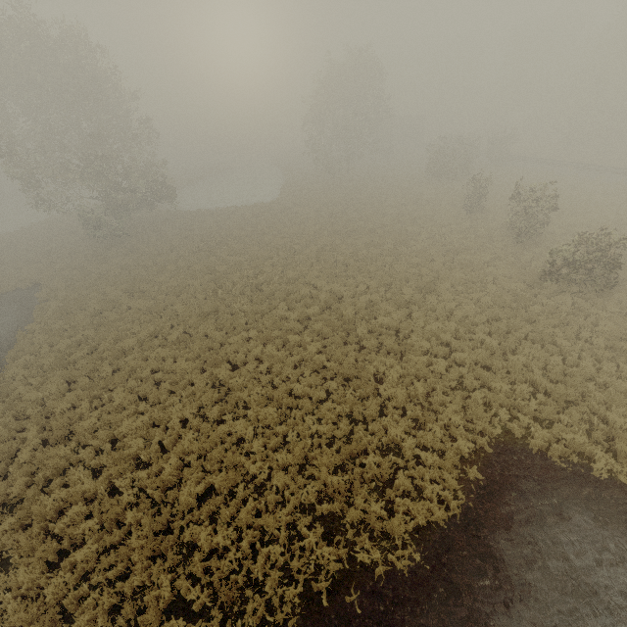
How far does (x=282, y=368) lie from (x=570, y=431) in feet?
33.6

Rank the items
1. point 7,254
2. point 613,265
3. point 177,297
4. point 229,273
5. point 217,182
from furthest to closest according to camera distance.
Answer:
point 217,182 > point 7,254 > point 229,273 > point 177,297 > point 613,265

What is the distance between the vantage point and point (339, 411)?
11289mm

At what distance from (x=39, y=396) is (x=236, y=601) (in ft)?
40.1

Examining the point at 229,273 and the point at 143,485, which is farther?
the point at 229,273

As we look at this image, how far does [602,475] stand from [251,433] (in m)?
10.2

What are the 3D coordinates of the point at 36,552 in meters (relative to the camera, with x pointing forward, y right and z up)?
(8.15, -7.19, -6.20)

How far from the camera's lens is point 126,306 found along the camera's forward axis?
789 inches

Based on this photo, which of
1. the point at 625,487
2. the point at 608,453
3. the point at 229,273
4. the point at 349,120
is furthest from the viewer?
the point at 349,120

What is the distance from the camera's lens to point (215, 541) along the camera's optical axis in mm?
8000

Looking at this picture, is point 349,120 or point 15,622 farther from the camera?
point 349,120

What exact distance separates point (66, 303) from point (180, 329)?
10245mm

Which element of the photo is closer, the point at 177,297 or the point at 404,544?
the point at 404,544

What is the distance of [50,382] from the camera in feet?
46.9

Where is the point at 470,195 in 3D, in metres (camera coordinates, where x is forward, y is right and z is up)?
(26.03, 13.06, 9.80)

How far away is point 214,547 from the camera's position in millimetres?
8289

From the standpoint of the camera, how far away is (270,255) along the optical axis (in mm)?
23750

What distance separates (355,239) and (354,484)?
19.3 metres

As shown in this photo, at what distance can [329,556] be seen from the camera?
7.46 m

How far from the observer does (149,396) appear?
12.7 metres

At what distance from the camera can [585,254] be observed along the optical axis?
48.0 ft
